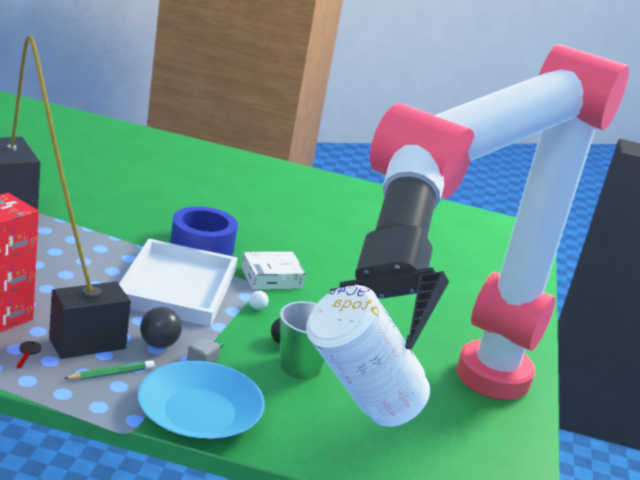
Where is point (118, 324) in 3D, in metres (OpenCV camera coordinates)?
(-0.266, 0.111, 1.295)

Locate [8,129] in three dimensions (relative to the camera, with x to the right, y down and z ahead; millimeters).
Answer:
(-604, -214, 1906)

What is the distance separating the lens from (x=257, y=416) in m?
1.205

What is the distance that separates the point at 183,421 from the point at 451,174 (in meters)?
0.446

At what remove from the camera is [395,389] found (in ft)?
2.919

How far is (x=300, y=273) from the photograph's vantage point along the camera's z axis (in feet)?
5.038

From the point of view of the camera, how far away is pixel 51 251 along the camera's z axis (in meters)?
1.519

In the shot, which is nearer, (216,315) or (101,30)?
(216,315)

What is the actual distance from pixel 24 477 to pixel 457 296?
126.4 centimetres

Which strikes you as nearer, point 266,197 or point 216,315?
point 216,315

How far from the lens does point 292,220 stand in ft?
5.795

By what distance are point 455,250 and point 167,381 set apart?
700mm

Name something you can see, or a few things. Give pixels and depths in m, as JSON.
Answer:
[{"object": "cup", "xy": [297, 343], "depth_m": 1.299}, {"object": "ball", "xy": [161, 327], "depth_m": 1.305}]

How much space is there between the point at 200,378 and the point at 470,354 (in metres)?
0.390

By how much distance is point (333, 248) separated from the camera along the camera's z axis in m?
1.696

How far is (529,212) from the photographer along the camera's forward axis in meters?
1.272

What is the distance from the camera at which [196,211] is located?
1626mm

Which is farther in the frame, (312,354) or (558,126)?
(312,354)
